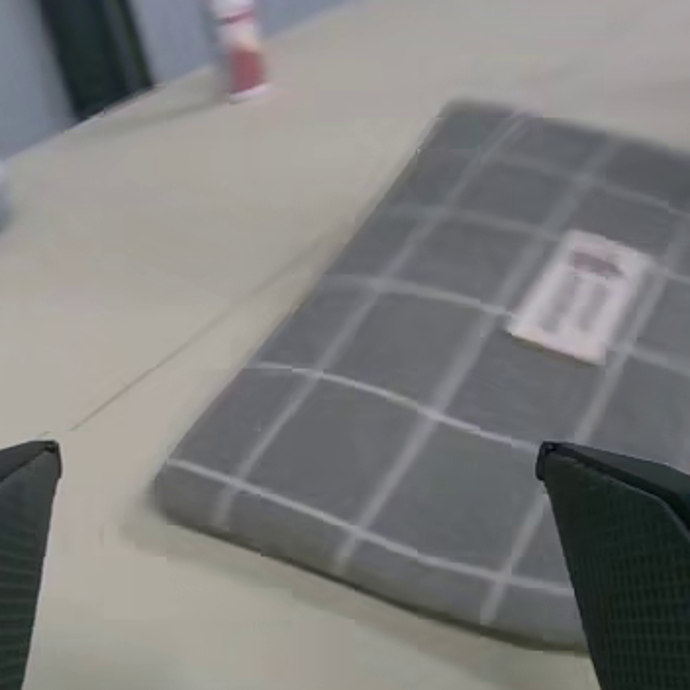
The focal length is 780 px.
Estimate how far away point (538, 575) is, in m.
0.164
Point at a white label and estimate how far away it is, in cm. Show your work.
Location: (575, 306)
Edge pixels: (542, 276), (622, 317)
Size in pixels = √((622 − 542)² + (317 − 276)²) = 90 px
Physical size ≈ 2.5 cm
Depth = focal length × physical size ÷ size in pixels = 780 × 2.5 ÷ 90 = 21.7 cm
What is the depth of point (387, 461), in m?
0.194
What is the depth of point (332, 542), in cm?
18.2
